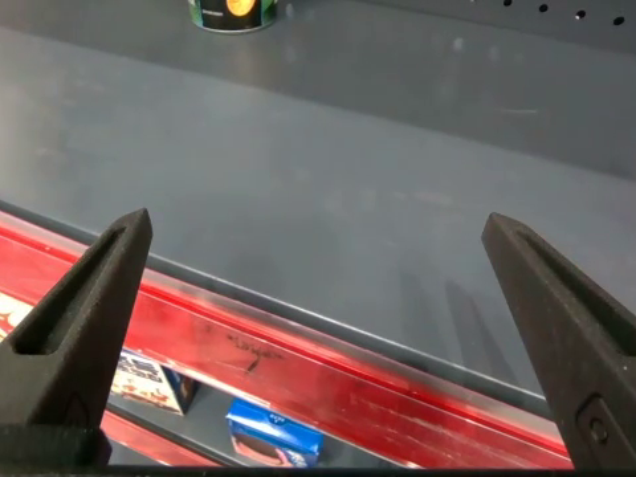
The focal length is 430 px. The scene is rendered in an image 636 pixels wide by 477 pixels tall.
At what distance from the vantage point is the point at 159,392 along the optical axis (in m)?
0.478

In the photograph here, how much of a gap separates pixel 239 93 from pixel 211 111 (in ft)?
0.081

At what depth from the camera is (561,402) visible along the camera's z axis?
9.1cm

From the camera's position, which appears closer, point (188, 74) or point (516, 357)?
point (516, 357)

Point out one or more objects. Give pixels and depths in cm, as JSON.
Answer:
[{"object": "grey shelf board", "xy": [398, 158], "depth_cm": 23.0}]

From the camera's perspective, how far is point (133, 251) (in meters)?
0.104

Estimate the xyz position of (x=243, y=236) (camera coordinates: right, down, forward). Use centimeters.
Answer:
(-3.4, -0.1, 19.0)

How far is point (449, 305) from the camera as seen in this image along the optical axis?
0.177 metres

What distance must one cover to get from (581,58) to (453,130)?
141 millimetres

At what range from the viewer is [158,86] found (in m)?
0.257

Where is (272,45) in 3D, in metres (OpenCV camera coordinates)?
(-0.032, -0.134, 0.295)

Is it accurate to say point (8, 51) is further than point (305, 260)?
Yes

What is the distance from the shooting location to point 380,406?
0.160 m

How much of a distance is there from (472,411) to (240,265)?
4.01 inches

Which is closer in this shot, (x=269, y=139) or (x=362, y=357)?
(x=362, y=357)

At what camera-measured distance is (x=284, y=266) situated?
0.596 feet

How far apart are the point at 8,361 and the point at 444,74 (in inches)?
11.21

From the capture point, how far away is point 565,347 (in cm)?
8.9
